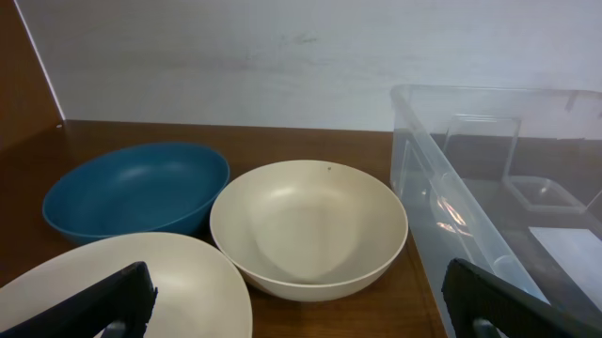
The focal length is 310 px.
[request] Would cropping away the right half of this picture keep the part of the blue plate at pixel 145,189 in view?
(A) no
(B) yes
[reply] B
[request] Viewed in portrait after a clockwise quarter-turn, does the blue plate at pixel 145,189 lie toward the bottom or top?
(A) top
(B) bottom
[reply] A
